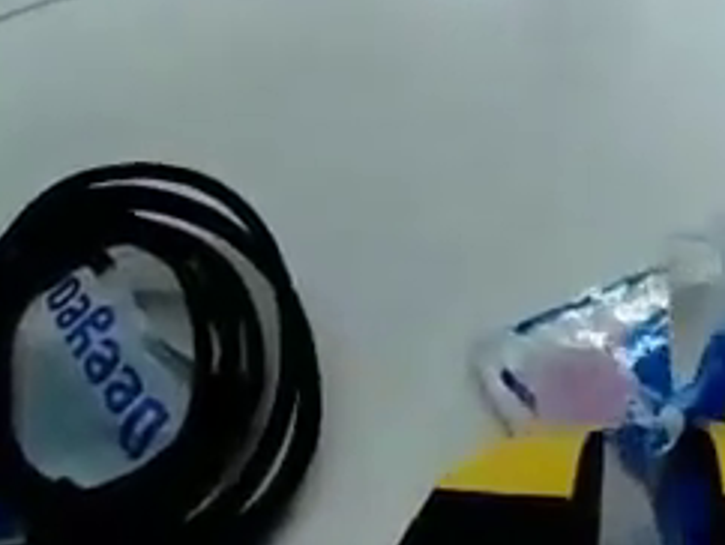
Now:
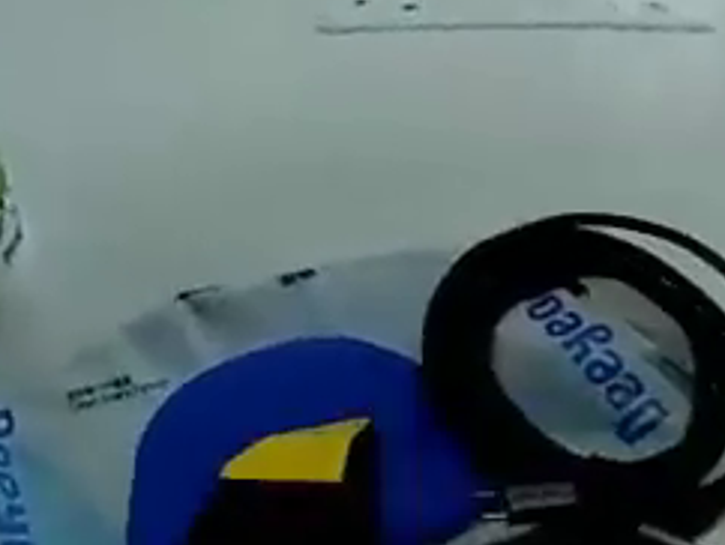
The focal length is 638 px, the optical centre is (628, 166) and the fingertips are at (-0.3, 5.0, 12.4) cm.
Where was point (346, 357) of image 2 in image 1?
out of view
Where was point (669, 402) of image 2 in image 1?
[168, 400]
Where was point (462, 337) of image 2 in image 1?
out of view
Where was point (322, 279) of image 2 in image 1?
out of view
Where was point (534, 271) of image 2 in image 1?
[56, 250]
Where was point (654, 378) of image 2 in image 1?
[152, 370]
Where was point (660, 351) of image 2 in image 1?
[156, 333]
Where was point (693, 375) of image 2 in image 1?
[192, 361]
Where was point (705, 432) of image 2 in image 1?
[197, 441]
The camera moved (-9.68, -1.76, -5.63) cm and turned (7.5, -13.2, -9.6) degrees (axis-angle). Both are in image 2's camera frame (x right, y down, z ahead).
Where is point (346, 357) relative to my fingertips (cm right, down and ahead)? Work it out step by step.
Match in image 1: out of view, so can't triangulate
Depth by eye ≈ 16.5 cm
Right of the camera ≈ -8.2 cm
Down from the camera ≈ 5.5 cm
Offset = (right, down, depth) - fingertips = (-8.2, 5.5, 16.5) - (-0.3, 5.0, 12.4) = (-7.9, 0.5, 4.1) cm
Would the fingertips close on that exact spot? no
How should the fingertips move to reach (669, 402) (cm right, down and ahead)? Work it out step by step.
Match in image 1: (168, 400)
Lens distortion: too large to triangulate
Depth by eye ≈ 17.8 cm
Right of the camera ≈ 1.2 cm
Down from the camera ≈ 7.0 cm
Offset = (right, down, depth) - fingertips = (1.2, 7.0, 17.8) - (-0.3, 5.0, 12.4) = (1.5, 2.0, 5.4) cm
Would the fingertips close on that exact spot? no
